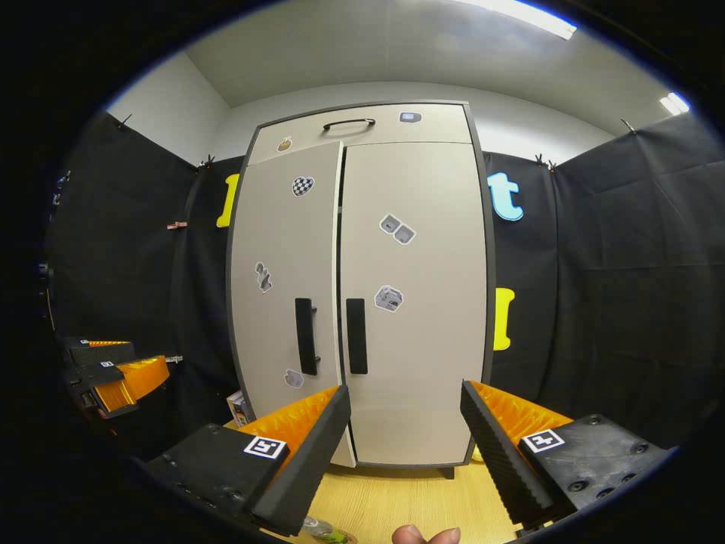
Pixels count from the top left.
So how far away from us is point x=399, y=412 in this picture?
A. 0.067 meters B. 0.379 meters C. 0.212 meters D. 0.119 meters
B.
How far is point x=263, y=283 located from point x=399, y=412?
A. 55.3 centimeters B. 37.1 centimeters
B.
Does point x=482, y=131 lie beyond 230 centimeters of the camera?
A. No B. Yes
A.
